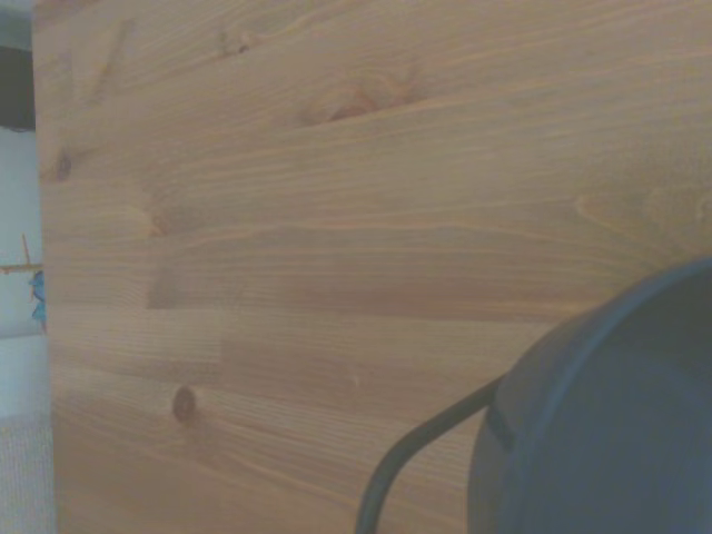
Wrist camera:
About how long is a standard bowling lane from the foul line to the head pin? It is about 18 meters, or 60 feet, long.
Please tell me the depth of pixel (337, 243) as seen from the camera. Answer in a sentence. The camera sees pixel (337, 243) at a depth of 330 mm.
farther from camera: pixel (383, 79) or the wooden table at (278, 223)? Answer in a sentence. Of pixel (383, 79) and the wooden table at (278, 223), the more distant from the viewpoint is the wooden table at (278, 223).
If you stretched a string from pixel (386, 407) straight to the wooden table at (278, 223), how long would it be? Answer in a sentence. The straight-line distance between pixel (386, 407) and the wooden table at (278, 223) is 113 mm.
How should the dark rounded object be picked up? Gently, by its rim or curved bar.
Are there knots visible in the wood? Yes, several dark knots can be seen in the wood.
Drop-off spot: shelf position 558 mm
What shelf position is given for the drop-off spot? The drop-off spot is at shelf position 558 mm.
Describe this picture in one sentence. A wooden surface with visible grain and knots fills most of the view, with a dark rounded object that has a thin curved handle-like part at the lower right.
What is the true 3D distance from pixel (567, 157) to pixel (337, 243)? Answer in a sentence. The distance of pixel (567, 157) from pixel (337, 243) is about 121 mm.
